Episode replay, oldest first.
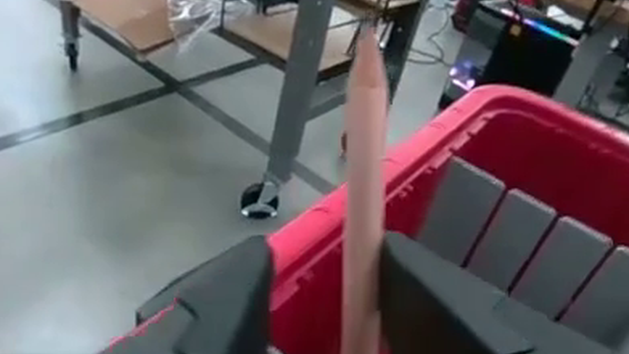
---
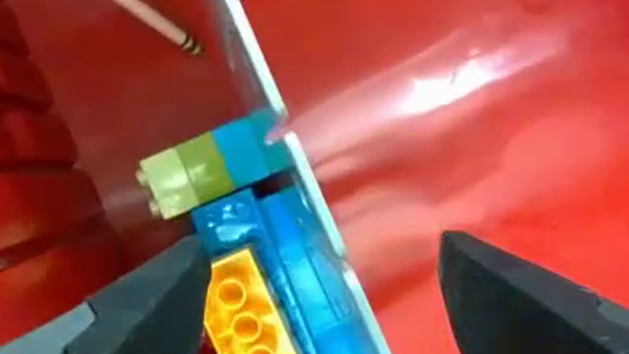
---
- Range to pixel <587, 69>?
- 0.31 meters
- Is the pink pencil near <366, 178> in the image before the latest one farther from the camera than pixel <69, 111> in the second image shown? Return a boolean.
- False
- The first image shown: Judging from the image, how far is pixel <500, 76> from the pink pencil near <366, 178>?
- 2.26 meters
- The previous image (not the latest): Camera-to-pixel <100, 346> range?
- 1.23 meters
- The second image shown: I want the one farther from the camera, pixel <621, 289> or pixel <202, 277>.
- Pixel <621, 289>
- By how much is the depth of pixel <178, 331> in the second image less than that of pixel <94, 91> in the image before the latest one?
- 2.00 meters
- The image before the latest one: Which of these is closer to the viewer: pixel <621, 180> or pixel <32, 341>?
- Pixel <621, 180>
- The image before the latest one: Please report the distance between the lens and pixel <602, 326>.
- 0.31 meters
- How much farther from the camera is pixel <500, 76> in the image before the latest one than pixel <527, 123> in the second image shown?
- 1.88 meters
